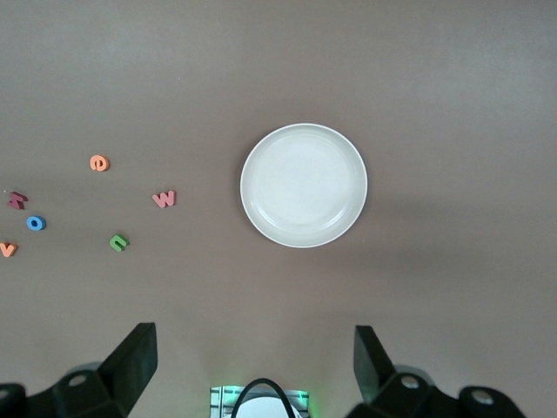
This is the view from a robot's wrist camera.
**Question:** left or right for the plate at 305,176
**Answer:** The plate at 305,176? right.

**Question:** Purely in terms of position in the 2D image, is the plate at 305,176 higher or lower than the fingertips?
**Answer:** In the 2D image, the plate at 305,176 appears higher than the fingertips.

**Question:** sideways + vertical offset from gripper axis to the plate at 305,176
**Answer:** Go 5.3 cm right and 7.0 cm up.

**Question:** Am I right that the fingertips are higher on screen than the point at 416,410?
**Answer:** Yes.

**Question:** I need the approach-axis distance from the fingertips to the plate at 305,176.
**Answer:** Roughly 38.5 cm.

